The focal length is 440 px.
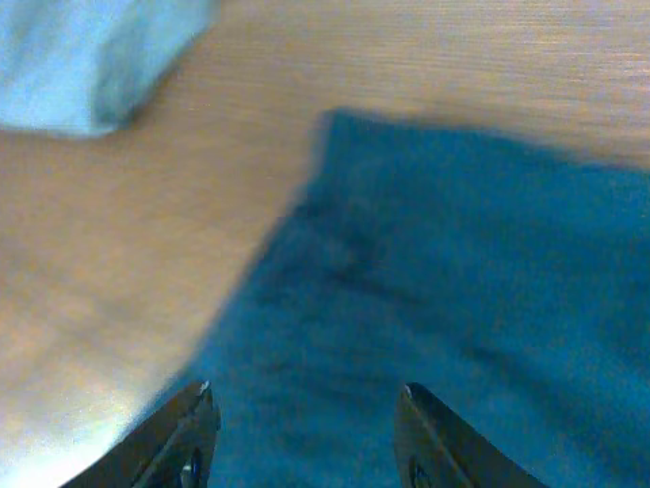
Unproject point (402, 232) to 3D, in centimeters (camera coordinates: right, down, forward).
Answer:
(3.6, -0.5, 20.5)

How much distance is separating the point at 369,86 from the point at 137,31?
17.6 centimetres

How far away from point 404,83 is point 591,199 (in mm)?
113

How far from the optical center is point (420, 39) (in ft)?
0.808

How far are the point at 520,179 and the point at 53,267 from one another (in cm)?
29.6

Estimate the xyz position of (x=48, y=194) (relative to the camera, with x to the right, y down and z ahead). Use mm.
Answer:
(-213, -38, 325)

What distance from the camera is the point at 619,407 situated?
0.157 meters

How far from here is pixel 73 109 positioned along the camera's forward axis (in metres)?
0.301

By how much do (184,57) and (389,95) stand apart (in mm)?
167

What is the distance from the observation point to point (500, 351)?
17.8 centimetres

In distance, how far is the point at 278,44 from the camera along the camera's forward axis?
0.939ft

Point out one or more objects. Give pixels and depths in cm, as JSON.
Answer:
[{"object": "blue cloth", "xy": [524, 271], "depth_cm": 18.2}]

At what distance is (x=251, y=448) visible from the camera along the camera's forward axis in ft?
0.660

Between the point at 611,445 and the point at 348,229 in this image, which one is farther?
the point at 348,229

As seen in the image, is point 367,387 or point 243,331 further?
point 243,331

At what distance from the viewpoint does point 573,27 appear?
0.708ft

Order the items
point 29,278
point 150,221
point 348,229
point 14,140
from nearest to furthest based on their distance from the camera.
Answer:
1. point 348,229
2. point 150,221
3. point 29,278
4. point 14,140

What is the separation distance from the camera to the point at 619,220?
17.2 cm
